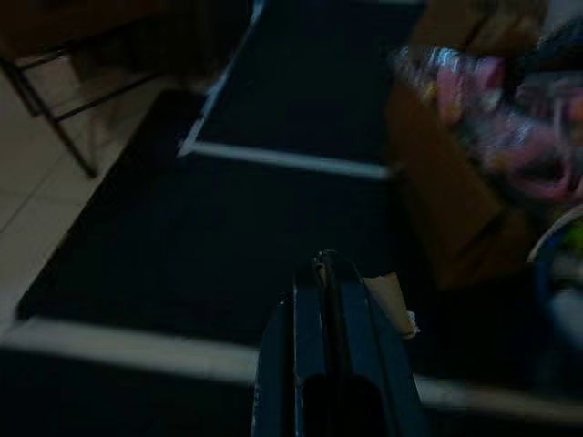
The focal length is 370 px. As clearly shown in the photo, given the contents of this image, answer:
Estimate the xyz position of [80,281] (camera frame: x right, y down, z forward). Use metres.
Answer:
(-0.515, 0.160, 0.925)

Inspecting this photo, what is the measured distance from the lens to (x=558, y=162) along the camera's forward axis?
2.236ft

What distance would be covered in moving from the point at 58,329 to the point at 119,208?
35.8 cm

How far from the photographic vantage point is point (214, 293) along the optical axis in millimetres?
889

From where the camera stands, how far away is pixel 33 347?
0.831 m

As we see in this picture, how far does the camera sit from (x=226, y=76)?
1482 millimetres

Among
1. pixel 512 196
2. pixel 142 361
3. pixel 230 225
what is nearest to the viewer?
pixel 512 196

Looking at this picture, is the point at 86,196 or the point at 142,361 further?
the point at 86,196

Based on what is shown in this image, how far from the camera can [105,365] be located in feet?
2.632

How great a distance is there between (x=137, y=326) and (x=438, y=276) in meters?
0.701

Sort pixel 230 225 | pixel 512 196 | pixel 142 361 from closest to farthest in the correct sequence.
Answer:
pixel 512 196 → pixel 142 361 → pixel 230 225

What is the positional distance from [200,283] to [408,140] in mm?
610

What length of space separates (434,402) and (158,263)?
0.698m

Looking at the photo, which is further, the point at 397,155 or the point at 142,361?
the point at 397,155

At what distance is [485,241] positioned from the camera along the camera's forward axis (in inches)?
28.22

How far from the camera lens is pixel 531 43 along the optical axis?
3.436 feet

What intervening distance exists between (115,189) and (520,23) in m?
1.259

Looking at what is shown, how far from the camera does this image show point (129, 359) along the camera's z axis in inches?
31.78

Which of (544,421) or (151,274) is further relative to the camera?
(151,274)

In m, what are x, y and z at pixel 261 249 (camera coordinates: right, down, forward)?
(-0.072, 0.085, 0.955)

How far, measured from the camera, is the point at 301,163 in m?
1.170

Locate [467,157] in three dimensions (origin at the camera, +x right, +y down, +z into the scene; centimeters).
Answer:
(35.2, -11.8, 73.9)

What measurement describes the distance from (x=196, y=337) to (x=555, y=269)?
2.297 ft
